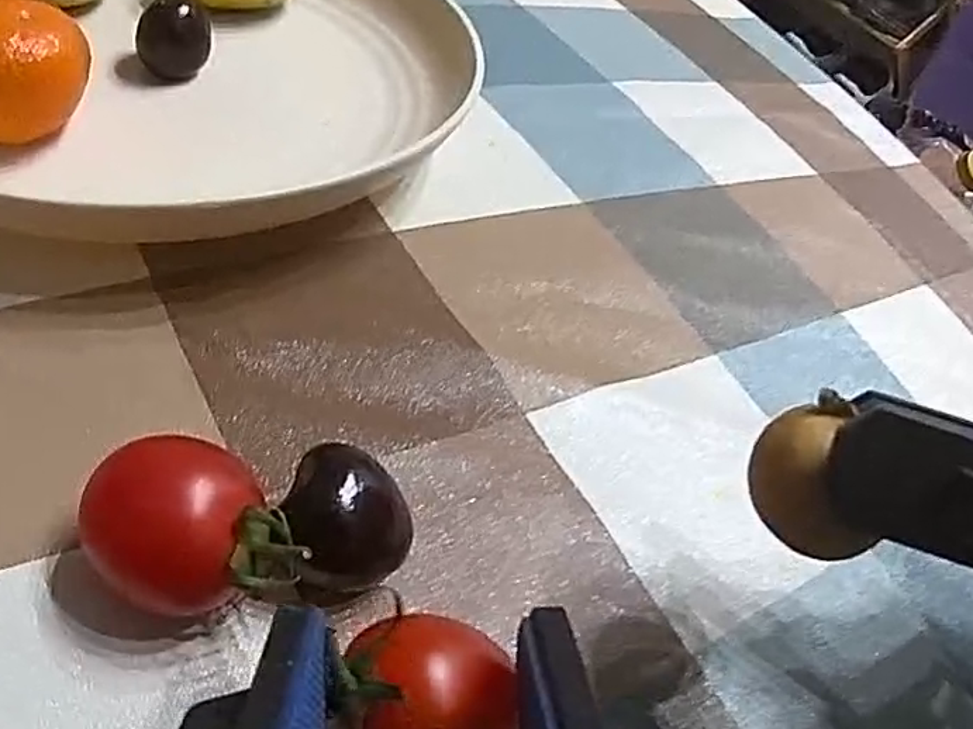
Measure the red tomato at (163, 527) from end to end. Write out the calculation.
Real size ≈ 2.9 cm
Opposite edges: (139, 607), (191, 436)
Size in the image = √((191 − 139)² + (607 − 436)²) = 179 px
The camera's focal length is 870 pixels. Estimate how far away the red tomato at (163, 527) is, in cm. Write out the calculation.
Distance from the camera = focal length × real size / size in the image = 870 × 2.9 / 179 = 14.1 cm
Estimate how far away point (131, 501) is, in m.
0.129
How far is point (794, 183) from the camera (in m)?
0.305
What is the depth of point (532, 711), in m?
0.107
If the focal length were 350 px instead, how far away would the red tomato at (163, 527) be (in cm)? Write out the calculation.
Distance from the camera = focal length × real size / size in the image = 350 × 2.9 / 179 = 5.7 cm
